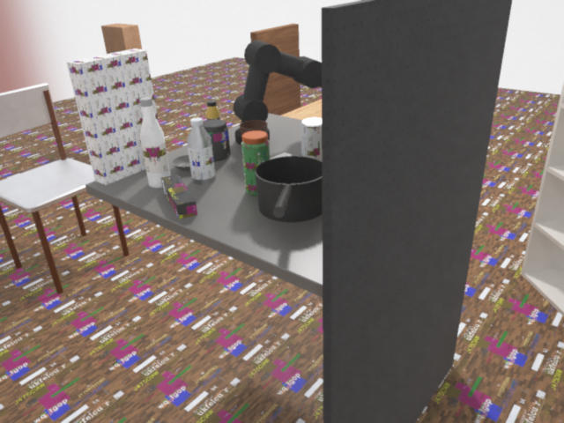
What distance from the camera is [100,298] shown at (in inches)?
88.15

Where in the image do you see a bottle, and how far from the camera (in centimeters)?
(200, 153), 126.2 centimeters

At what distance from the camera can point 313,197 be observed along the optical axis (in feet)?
3.560

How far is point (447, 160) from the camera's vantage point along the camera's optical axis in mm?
1154

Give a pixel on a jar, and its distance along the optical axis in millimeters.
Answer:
[218, 138], 1416 millimeters

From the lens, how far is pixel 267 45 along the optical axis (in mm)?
1437

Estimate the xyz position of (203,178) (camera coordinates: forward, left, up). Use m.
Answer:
(1.294, 0.209, 0.088)

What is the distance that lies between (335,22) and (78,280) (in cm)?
209.7

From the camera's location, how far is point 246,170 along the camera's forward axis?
1.201 metres

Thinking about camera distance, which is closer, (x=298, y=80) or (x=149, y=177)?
(x=149, y=177)

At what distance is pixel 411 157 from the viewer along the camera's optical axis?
3.229ft

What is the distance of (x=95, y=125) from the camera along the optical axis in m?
1.258

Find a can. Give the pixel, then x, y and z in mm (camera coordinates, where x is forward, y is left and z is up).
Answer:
(311, 137), at (1379, -83, 208)

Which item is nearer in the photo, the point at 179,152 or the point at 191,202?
the point at 191,202

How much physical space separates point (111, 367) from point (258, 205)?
43.16 inches

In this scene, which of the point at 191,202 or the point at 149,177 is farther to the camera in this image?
the point at 149,177

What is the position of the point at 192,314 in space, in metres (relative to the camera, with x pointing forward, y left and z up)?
(2.111, 0.387, -0.444)

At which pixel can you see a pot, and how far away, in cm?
(301, 194), 106.8 cm

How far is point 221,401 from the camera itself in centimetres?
169.0

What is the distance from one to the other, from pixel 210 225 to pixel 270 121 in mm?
770

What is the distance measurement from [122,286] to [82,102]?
1272 mm
